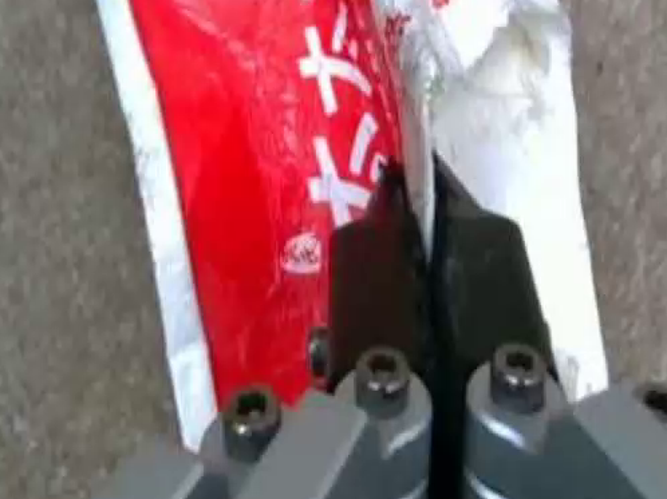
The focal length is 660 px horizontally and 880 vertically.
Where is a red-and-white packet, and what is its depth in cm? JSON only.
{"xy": [315, 19], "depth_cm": 15.1}
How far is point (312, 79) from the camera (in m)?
0.150
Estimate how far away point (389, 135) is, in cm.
14.9
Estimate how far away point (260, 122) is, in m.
0.150
